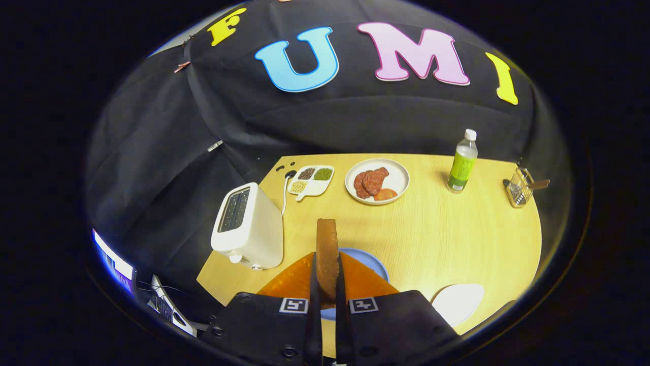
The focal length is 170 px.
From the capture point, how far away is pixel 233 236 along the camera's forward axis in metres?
0.29

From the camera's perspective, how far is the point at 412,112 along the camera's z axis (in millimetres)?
475

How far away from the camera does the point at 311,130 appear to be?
69.2cm

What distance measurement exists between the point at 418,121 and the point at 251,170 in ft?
3.35

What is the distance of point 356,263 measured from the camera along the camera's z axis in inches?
4.63

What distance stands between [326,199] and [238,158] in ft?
2.53

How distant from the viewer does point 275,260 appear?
1.200ft

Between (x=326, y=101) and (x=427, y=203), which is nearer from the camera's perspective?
(x=427, y=203)

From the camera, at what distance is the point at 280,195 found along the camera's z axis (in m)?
0.61

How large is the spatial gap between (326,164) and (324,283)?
624 millimetres

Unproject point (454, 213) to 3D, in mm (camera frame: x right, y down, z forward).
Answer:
(338, 75, 354)

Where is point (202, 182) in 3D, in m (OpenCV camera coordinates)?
(-0.770, -0.047, 0.792)

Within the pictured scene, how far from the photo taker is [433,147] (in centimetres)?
55.5

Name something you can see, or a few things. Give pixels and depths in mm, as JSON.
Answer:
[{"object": "blue plate", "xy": [373, 262], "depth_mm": 321}, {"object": "counter", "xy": [457, 234], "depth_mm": 312}]

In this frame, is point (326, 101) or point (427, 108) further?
point (326, 101)

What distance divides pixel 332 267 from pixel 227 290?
494 millimetres

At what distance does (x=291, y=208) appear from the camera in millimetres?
544

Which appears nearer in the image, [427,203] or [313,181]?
[427,203]
